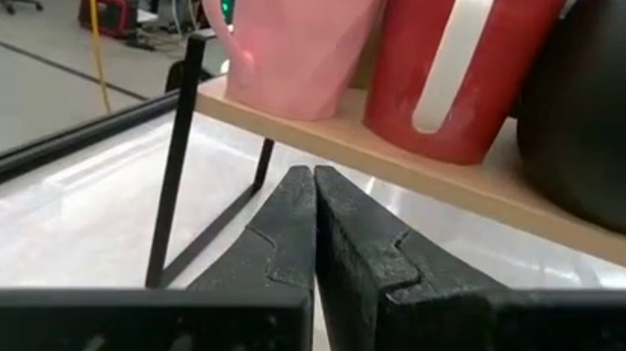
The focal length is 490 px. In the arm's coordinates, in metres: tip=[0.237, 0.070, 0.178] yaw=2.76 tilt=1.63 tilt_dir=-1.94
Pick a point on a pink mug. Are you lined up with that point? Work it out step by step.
Pink mug: pixel (300, 21)
Going straight down, the gripper lands: below the image
Gap right in the image ≈ 0.003 m
Gap up in the image ≈ 0.173 m
Image right, in the arm's axes = (cos(yaw), sin(yaw)) = (cos(2.76), sin(2.76)) = (-0.928, 0.372)
Image up, in the arm's axes = (-sin(yaw), cos(yaw)) = (-0.372, -0.928)
Move = gap right · image right + gap up · image up = 0.003 · (-0.928, 0.372) + 0.173 · (-0.372, -0.928) = (-0.067, -0.159) m
New position = tip + move = (0.237, 0.070) + (-0.067, -0.159) = (0.170, -0.089) m
Distance to move = √((-0.067)² + (-0.159)²) = 0.173 m
Lined up (within 0.02 m)? 0.173 ≥ 0.02, so no
